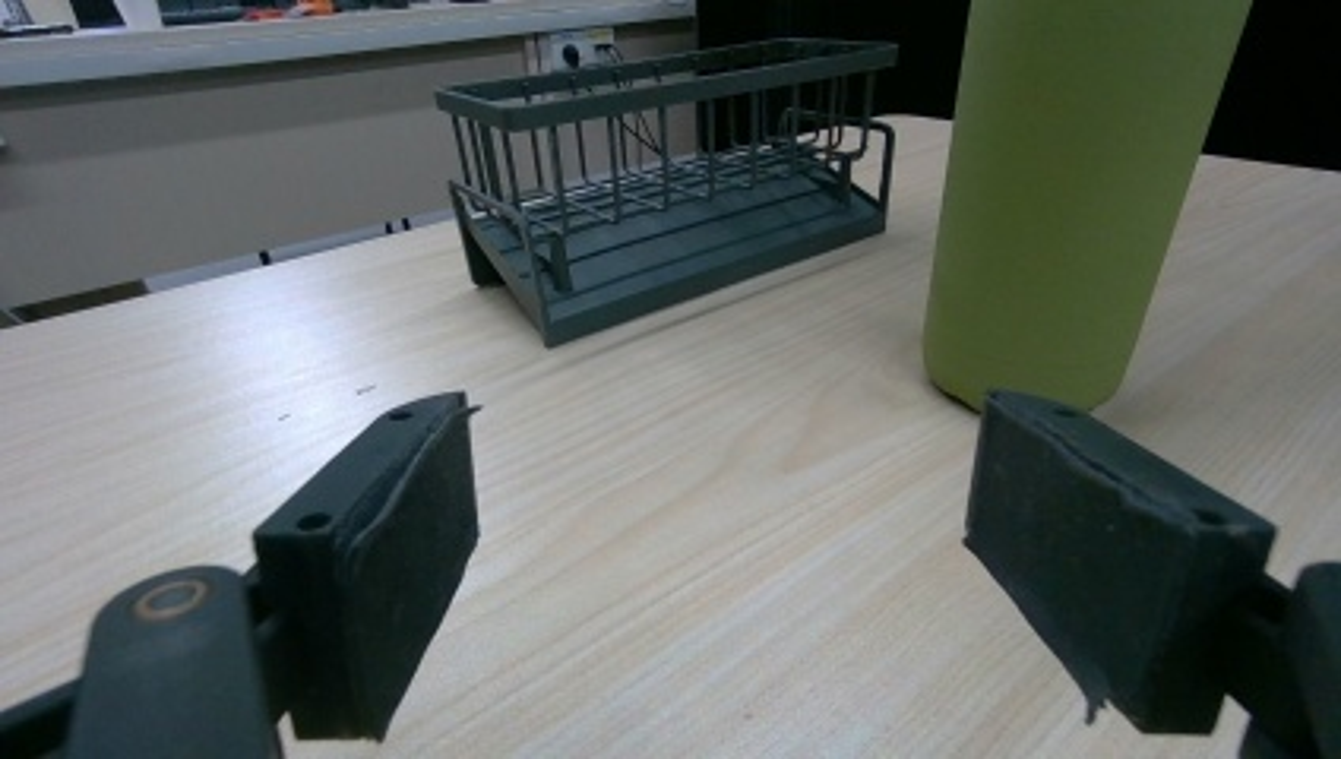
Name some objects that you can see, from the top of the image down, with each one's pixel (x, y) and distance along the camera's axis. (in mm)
white power outlet: [589, 45], 1632 mm
green cylindrical container: [1080, 128], 190 mm
dark green wire rack: [608, 194], 390 mm

